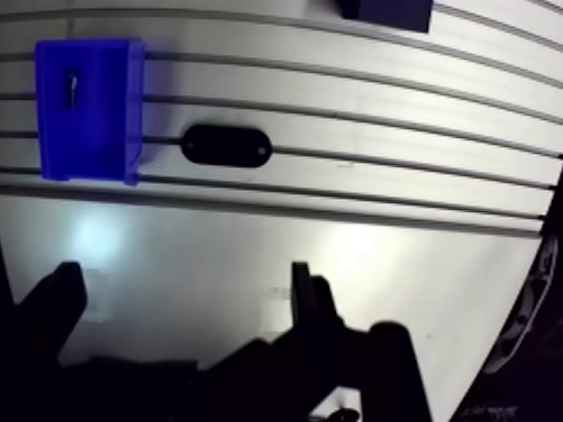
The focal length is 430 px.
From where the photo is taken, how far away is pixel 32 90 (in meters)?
0.44

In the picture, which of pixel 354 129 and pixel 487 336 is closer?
pixel 354 129

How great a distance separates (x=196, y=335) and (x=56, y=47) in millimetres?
435

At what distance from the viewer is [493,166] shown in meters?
0.53

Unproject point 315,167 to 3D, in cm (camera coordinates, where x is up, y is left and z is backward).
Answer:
(5.2, -4.0, -51.5)

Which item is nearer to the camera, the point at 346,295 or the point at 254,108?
the point at 254,108

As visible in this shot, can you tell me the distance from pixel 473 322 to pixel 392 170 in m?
0.31

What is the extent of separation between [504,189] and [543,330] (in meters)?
2.04

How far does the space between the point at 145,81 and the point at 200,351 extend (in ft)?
1.31

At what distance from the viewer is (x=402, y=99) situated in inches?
19.02

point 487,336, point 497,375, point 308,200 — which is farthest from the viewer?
point 497,375

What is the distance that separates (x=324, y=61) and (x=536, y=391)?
2.83 meters

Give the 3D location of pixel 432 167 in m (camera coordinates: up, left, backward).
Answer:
(0.056, -0.194, -0.530)

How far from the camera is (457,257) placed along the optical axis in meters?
0.58

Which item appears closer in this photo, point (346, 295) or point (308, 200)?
point (308, 200)

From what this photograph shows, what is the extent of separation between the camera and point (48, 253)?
52.9 centimetres

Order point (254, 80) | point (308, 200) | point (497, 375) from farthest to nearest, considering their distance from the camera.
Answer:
point (497, 375), point (308, 200), point (254, 80)

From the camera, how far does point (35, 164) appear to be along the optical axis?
48.4cm

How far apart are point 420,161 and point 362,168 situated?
0.08 meters

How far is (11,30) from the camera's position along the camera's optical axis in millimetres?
405

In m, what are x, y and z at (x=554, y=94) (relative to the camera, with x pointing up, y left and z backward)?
(0.160, -0.374, -0.486)

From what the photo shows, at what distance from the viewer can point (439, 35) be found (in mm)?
450

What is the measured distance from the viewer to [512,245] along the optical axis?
575 millimetres
